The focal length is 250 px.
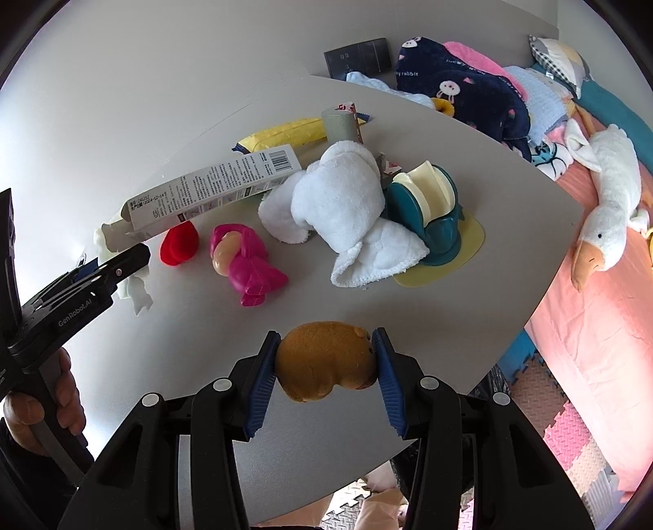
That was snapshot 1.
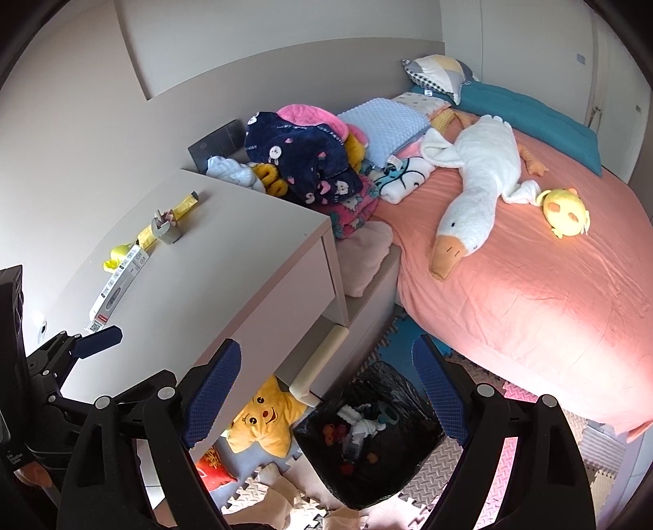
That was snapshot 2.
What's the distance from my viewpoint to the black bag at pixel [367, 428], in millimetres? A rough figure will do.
698
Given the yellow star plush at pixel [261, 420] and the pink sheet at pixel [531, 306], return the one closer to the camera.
pink sheet
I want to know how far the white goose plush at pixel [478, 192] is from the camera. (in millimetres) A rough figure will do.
575
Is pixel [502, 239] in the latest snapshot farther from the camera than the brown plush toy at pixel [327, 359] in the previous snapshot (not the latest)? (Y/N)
Y.
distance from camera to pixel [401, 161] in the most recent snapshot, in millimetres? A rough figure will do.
698
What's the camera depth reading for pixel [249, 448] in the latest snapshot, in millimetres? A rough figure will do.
767
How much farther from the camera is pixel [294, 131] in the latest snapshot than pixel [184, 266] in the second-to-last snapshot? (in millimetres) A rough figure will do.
317
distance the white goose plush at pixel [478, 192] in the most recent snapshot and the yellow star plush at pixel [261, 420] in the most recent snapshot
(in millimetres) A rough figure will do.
993
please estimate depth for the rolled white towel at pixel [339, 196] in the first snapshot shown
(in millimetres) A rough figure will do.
129
